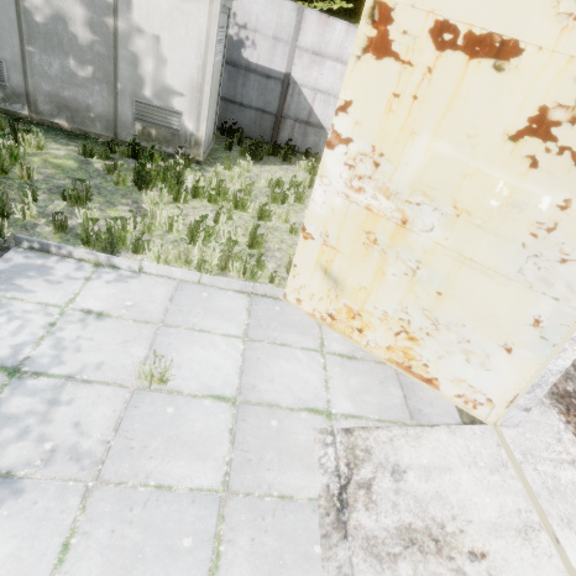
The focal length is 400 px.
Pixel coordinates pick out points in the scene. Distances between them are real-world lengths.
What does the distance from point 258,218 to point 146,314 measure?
3.66 meters

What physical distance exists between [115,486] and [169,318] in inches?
84.8

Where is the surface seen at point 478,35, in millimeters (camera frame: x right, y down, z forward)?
(1477, -1929, 3037)

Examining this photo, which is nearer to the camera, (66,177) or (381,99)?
(381,99)

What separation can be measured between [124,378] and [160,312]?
3.74 ft

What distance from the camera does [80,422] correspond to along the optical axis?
3.52 meters

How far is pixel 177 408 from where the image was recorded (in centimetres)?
384

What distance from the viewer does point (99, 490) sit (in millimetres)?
3070

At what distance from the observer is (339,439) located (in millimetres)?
3863

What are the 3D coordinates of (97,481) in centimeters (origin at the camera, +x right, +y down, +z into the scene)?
(-146, 151, 312)

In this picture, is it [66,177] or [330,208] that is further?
[66,177]

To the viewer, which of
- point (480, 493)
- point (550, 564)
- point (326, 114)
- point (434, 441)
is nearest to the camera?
point (550, 564)

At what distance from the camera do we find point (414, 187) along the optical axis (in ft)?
12.0

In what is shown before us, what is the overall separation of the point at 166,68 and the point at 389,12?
6.73 metres

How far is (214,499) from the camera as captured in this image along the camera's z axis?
317cm

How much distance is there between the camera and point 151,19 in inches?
328

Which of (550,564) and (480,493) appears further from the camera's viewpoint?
(480,493)

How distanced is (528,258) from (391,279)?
1.30 metres

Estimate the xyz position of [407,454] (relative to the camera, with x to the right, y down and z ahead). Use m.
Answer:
(1.18, 1.65, 3.71)

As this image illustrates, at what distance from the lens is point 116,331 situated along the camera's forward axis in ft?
14.9

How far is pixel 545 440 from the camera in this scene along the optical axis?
13.1ft

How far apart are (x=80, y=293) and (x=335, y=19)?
10588 millimetres

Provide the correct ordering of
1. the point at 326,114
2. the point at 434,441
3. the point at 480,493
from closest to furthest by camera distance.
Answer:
the point at 480,493, the point at 434,441, the point at 326,114
